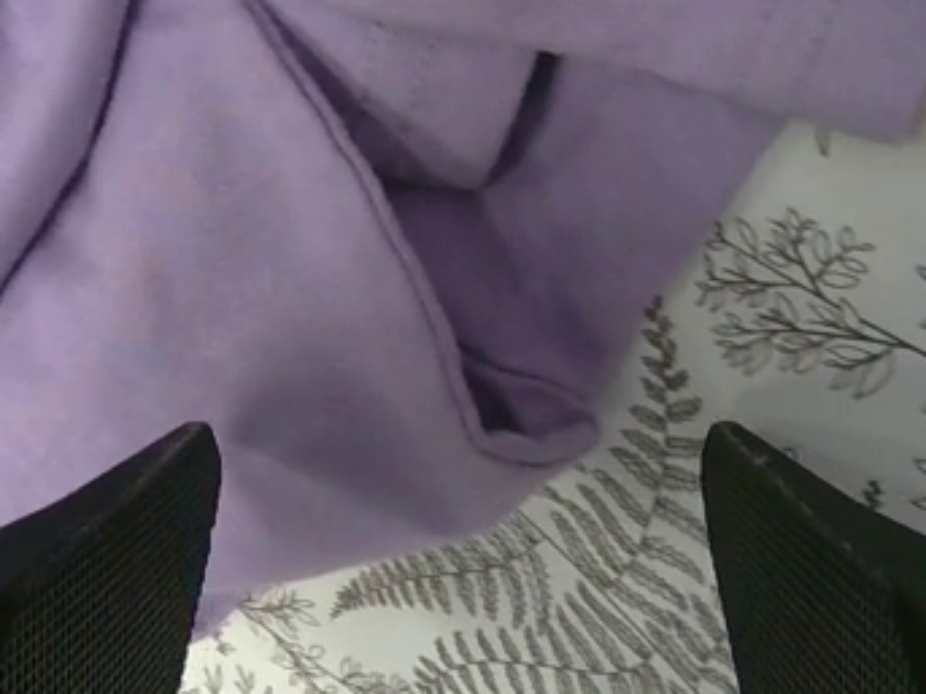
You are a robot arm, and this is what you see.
How much lateral travel brings the tool tip in line with the lavender cloth @ (49,128), in cm? A rough figure will do. Just the number. Count right as positive.

-5

The lavender cloth @ (49,128): how far in front of the fingers, along the direction the hand points, in cm? A rough figure will do. Just the number.

3

